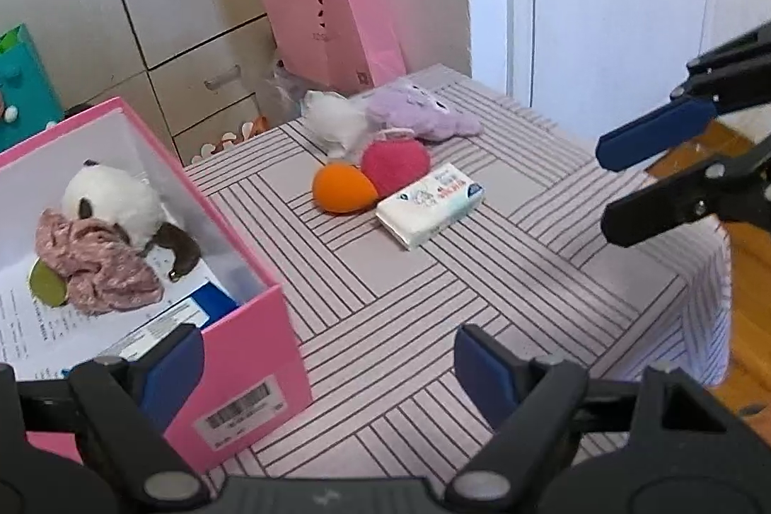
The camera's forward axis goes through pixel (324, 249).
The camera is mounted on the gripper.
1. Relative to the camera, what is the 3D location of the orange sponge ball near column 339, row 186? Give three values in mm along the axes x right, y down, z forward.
[12, -19, 419]
